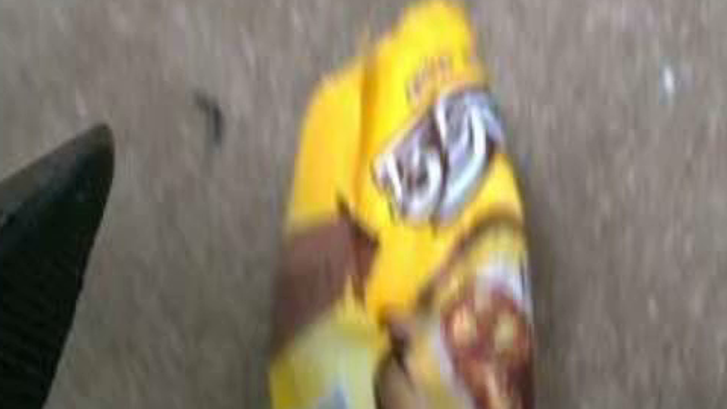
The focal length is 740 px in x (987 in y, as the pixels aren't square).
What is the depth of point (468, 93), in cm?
21.7
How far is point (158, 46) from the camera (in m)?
0.26
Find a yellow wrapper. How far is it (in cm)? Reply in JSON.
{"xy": [399, 317], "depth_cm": 19.1}
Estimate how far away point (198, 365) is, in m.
0.22
